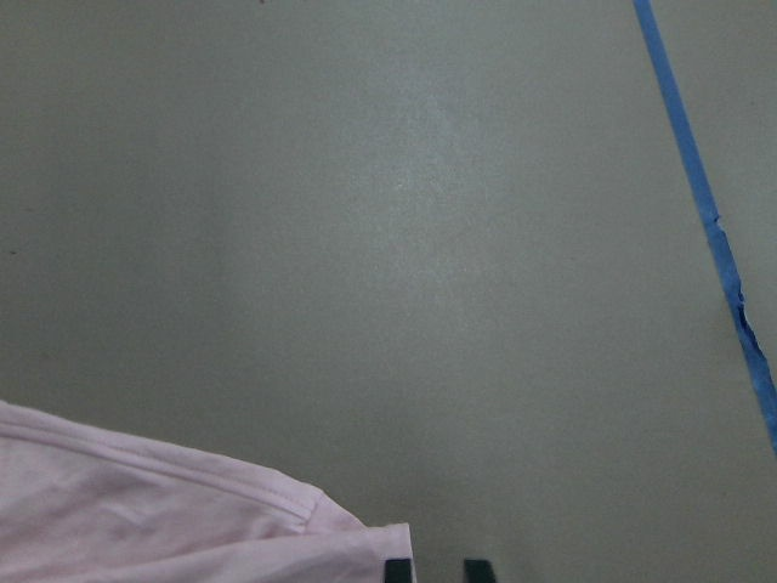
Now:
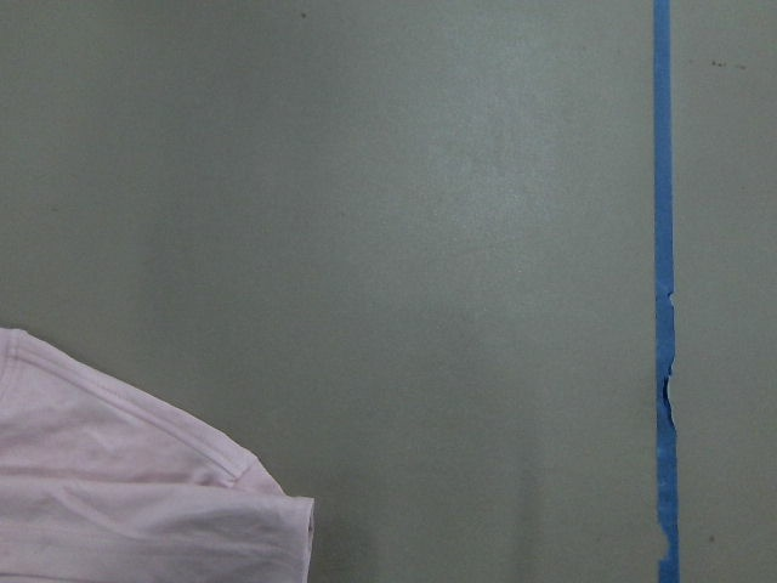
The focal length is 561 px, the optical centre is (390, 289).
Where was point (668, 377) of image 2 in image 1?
[741, 303]
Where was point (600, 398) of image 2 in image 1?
[680, 341]
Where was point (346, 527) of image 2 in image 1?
[446, 549]
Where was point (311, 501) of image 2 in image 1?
[406, 526]
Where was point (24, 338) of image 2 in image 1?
[3, 409]
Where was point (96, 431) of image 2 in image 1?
[117, 503]
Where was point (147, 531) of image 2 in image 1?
out of view
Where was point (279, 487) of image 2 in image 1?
[357, 520]
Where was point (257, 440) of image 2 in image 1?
[318, 470]
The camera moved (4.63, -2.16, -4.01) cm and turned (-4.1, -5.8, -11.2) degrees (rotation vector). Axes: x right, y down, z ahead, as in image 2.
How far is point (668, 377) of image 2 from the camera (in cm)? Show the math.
Match in image 1: (741, 303)
Lens distortion: small
With the camera's turn undone = (741, 303) rotated by (4.1, 5.8, 11.2) degrees = (817, 341)
Shift in x = 817 - 668 = 149 px
Pixels from centre = 817 - 390 = 427 px
Depth = (focal length * move right - pixels from centre * move ahead) / shift = (561 * 4.63 - 427 * (-4.01)) / 149 = (2597.43 - (-1712.27)) / 149 = 4309.7 / 149 = 28.9 cm
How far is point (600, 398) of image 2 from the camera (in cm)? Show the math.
Match in image 1: (680, 341)
Lens distortion: small
With the camera's turn undone = (680, 341) rotated by (4.1, 5.8, 11.2) degrees = (740, 367)
Shift in x = 740 - 600 = 140 px
Pixels from centre = 740 - 390 = 350 px
Depth = (focal length * move right - pixels from centre * move ahead) / shift = (561 * 4.63 - 350 * (-4.01)) / 140 = (2597.43 - (-1403.5)) / 140 = 4000.93 / 140 = 28.6 cm
